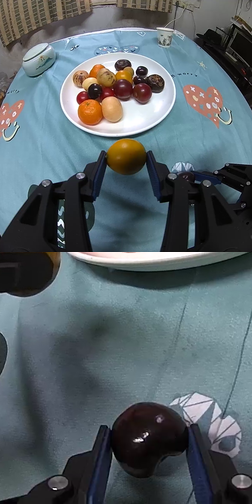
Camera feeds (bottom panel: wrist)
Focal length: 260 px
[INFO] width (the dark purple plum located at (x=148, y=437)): 1.4 inches.
